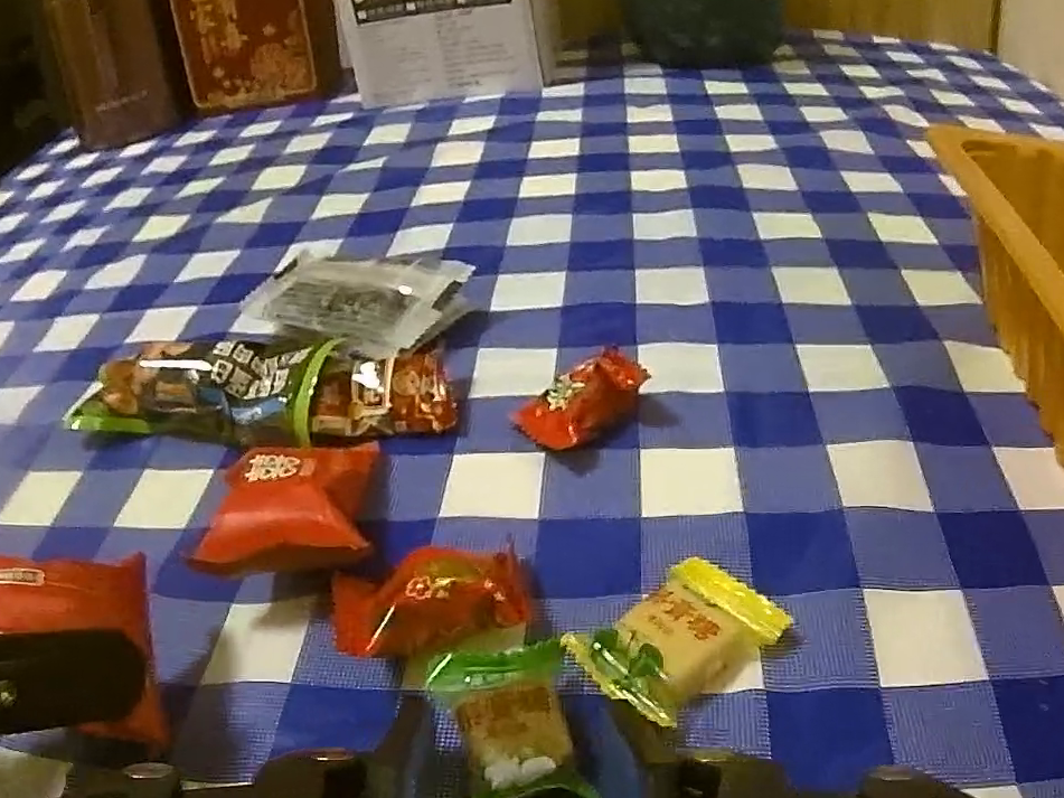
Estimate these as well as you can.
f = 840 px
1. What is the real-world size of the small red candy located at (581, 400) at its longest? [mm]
Estimated 40 mm.
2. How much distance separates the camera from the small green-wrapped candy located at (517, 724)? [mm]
Somewhere near 163 mm.
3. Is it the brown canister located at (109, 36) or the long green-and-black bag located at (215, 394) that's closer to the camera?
That's the long green-and-black bag.
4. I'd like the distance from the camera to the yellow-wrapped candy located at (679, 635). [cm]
The depth is 18.2 cm.
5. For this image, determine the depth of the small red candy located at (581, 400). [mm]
That's 238 mm.
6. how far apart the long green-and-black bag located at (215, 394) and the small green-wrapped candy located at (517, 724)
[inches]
Best guess: 6.3 in.
